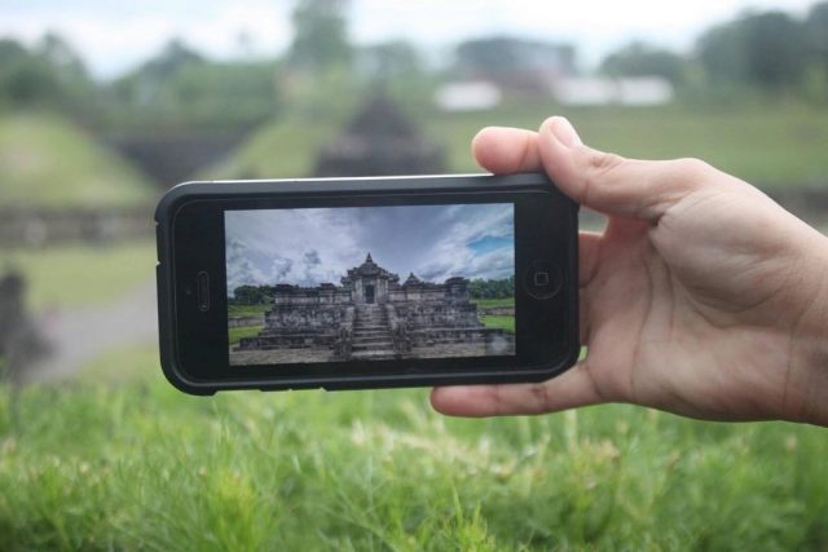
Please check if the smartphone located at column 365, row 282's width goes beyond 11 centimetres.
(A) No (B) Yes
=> (A) No
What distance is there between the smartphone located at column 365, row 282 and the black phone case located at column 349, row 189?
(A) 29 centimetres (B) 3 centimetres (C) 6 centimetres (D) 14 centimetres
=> (B) 3 centimetres
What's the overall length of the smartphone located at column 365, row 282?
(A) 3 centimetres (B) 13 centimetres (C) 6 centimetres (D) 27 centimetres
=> (B) 13 centimetres
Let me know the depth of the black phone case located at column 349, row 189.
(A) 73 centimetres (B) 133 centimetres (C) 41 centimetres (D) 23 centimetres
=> (C) 41 centimetres
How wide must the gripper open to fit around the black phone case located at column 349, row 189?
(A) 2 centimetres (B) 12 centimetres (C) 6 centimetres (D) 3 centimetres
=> (C) 6 centimetres
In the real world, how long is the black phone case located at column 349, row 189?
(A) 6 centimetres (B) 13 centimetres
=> (B) 13 centimetres
